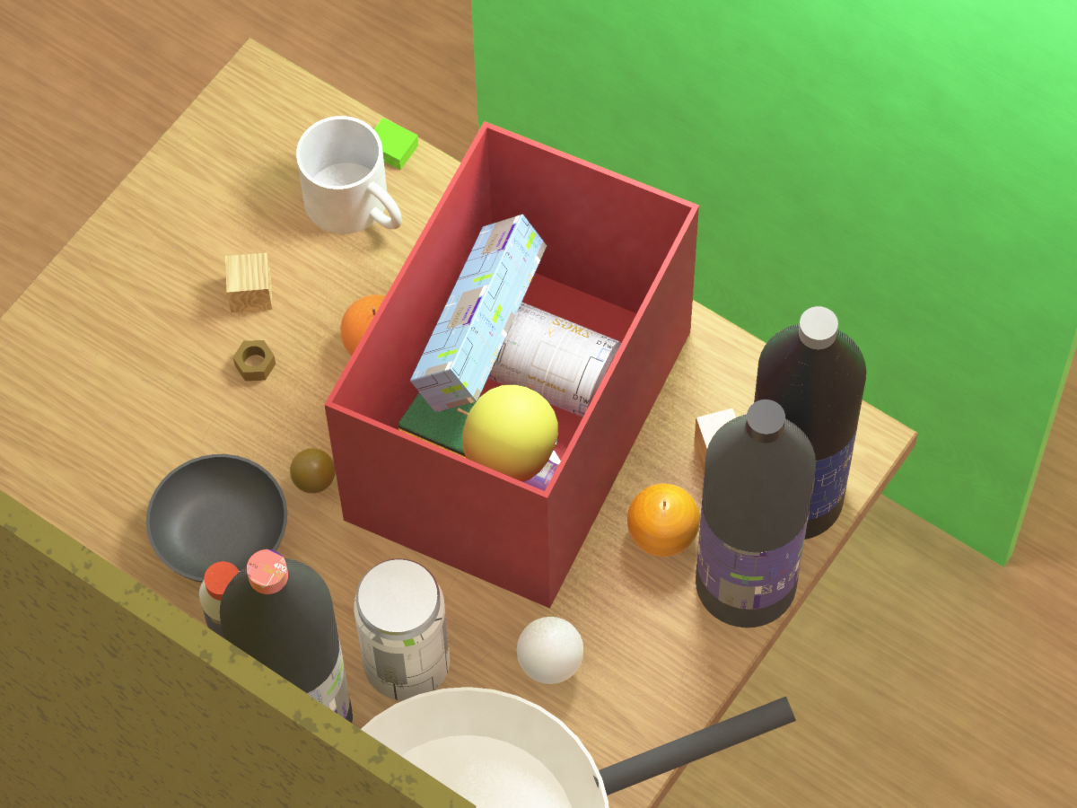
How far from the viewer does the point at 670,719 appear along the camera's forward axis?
251.6 centimetres

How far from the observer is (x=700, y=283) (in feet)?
11.487

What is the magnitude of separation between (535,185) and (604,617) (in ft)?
1.242

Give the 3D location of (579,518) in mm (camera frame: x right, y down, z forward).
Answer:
(35, 97, 2531)

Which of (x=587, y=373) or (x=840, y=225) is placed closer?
(x=587, y=373)

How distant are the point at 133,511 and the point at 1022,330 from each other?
1.028 metres

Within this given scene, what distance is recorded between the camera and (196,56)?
12.974 feet

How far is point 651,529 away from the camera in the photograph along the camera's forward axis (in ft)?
8.340

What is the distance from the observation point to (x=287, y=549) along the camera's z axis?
2.593 meters

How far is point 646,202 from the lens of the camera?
2518mm

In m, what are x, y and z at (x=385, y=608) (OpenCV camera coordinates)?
(-0.124, 0.166, 2.411)

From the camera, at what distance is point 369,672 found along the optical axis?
2.504 m

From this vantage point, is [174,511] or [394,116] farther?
[394,116]

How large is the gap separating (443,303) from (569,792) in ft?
1.479

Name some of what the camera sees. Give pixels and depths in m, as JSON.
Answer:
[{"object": "can", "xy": [554, 358], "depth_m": 2.594}, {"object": "ball", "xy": [312, 470], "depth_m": 2.587}]

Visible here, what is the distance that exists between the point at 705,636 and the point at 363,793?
2.121 feet

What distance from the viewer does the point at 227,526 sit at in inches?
102.37

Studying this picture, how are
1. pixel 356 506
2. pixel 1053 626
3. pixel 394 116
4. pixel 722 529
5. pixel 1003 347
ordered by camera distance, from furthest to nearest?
pixel 394 116 → pixel 1053 626 → pixel 1003 347 → pixel 356 506 → pixel 722 529
